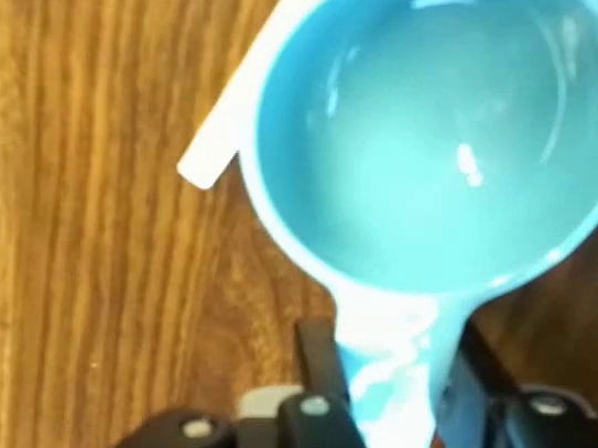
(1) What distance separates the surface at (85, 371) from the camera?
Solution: 0.276 m, roughly.
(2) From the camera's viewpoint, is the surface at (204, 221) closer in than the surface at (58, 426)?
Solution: yes
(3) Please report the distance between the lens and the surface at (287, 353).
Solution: Roughly 0.255 m.
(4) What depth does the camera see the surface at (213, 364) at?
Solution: Roughly 0.264 m from the viewpoint.
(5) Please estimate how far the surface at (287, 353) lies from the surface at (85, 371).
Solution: ~0.075 m
